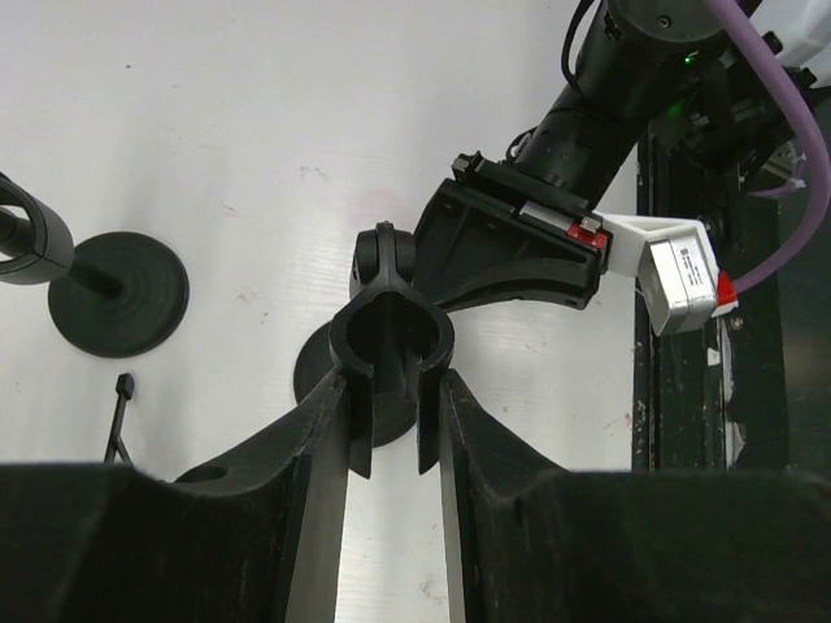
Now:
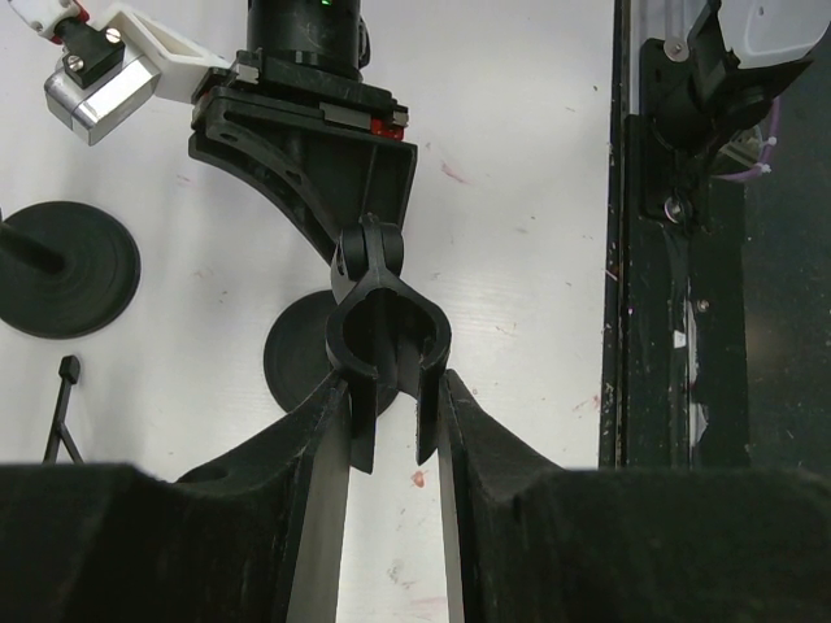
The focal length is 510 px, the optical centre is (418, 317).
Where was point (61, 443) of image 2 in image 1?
[117, 454]
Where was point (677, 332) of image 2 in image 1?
[710, 350]
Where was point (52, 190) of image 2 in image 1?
[113, 221]
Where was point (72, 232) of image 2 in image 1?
[129, 260]
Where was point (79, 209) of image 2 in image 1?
[136, 239]
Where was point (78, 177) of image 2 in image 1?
[135, 209]
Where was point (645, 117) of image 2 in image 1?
[673, 137]
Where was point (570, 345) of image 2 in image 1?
[600, 364]
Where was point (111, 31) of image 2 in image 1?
moved
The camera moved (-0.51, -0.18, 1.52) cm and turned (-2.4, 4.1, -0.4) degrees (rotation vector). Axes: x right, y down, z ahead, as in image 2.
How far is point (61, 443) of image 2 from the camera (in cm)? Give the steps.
Same point in image 1: (117, 454)
Lens distortion: small
With the camera's turn undone = (117, 454) rotated by (2.4, -4.1, 0.4) degrees = (68, 435)
Shift in y = 435 − 443 = -8 px, too small to triangulate
Depth by eye ≈ 37.7 cm
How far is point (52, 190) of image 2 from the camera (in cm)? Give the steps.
Same point in image 1: (113, 221)
Lens distortion: small
With the camera's turn undone = (113, 221) rotated by (2.4, -4.1, 0.4) degrees = (59, 191)
Shift in x = 59 − 52 = 7 px, too small to triangulate
Depth by eye ≈ 40.8 cm
